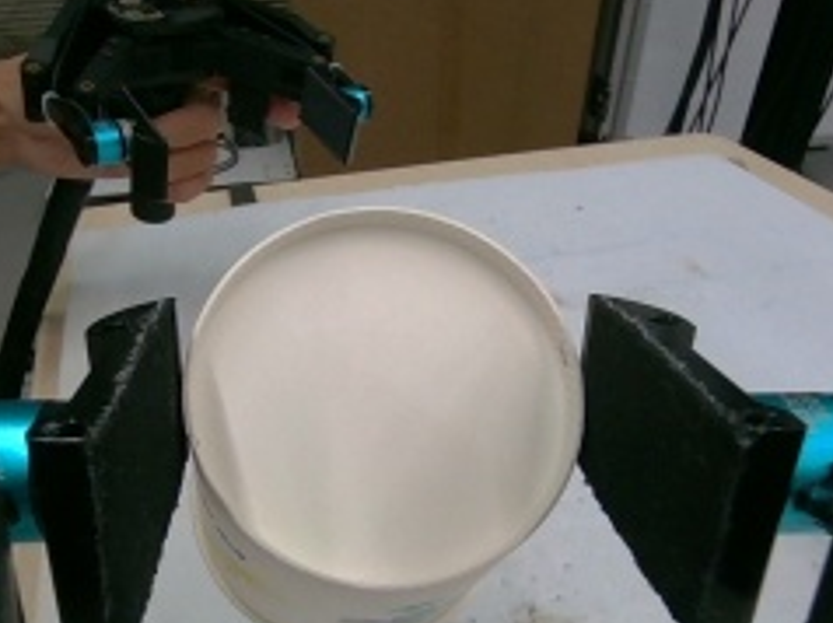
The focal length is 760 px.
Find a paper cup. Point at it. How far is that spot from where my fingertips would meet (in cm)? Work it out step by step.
Where the fingertips would meet: at (381, 442), depth ≈ 11.2 cm
Paper cup: at (386, 397), depth ≈ 10.9 cm
Ahead = object depth − fingertip depth = 10.9 − 11.2 = -0.3 cm
Right of the fingertips ≈ 0.1 cm
Down from the fingertips ≈ -0.7 cm
Straight-line distance = √(ahead² + right² + down²) = √((-0.3)² + 0.1² + (-0.7)²) = 0.8 cm
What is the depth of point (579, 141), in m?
2.060
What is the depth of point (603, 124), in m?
2.033
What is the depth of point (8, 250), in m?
1.849
